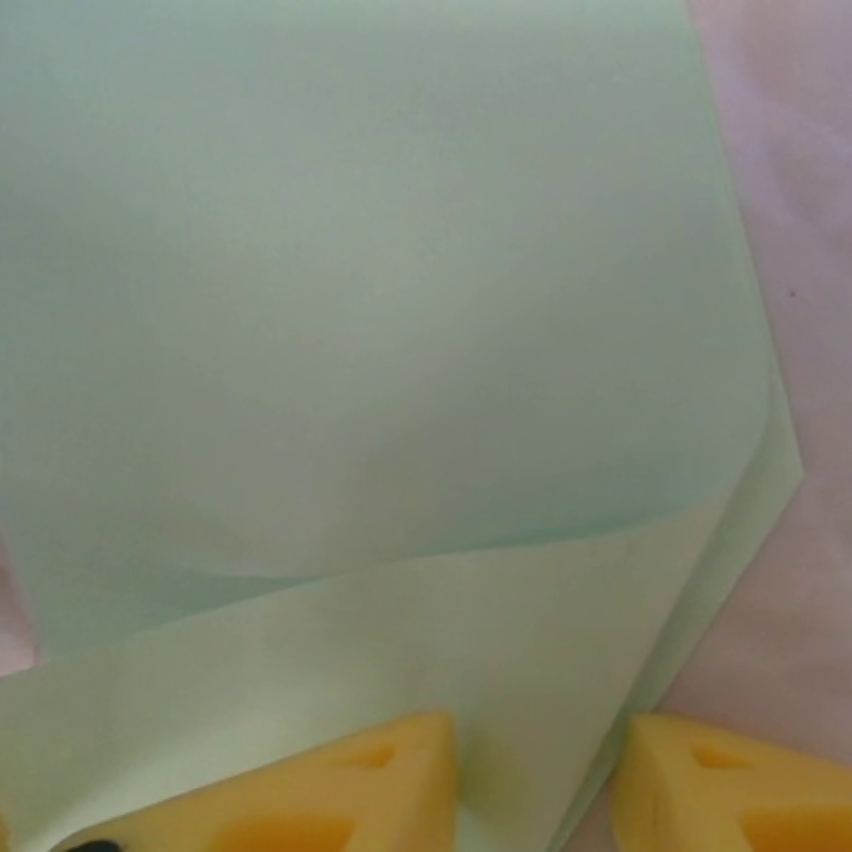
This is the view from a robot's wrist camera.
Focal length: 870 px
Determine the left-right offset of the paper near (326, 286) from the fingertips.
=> Left by 2.4 cm
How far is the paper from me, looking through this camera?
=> 9.2 cm
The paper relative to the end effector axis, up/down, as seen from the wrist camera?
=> Up by 4.6 cm
